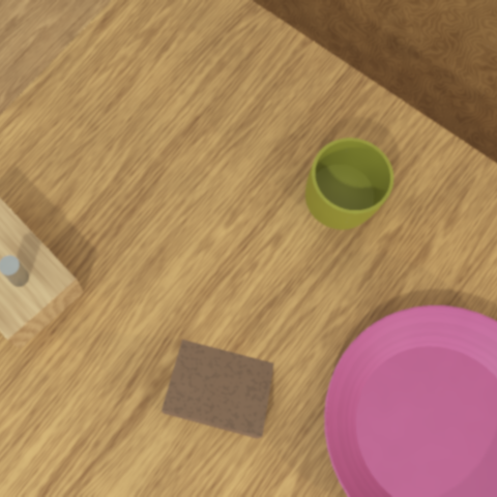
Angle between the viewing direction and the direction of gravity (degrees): 18°
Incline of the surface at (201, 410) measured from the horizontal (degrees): 32°
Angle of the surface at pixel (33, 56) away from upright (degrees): 90°
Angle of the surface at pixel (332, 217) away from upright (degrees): 2°
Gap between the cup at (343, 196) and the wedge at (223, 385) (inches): 5 in
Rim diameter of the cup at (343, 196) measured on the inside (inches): 2 in
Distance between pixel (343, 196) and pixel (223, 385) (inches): 7 in
